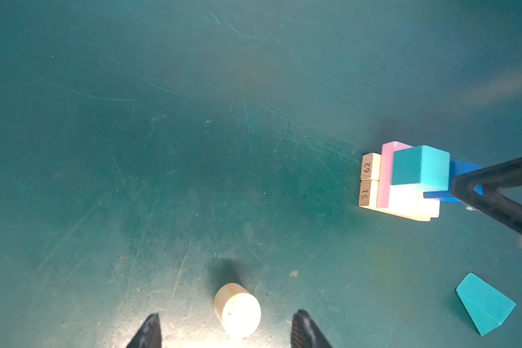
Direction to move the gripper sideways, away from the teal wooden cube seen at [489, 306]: left.
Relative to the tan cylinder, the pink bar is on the right in the image.
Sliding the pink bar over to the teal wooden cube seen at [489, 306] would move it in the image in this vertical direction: down.
